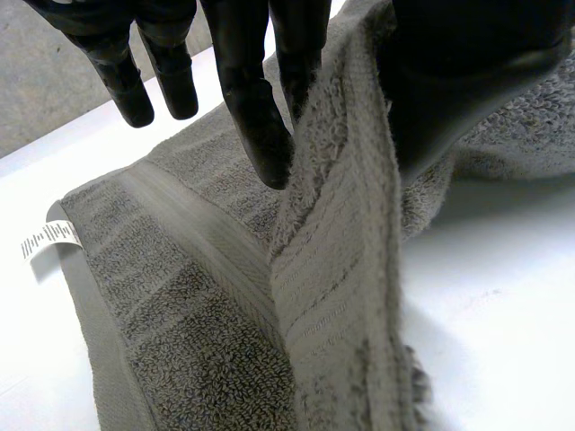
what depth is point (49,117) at 594mm
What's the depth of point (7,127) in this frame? 572mm
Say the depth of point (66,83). 587mm
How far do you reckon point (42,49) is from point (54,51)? 15mm
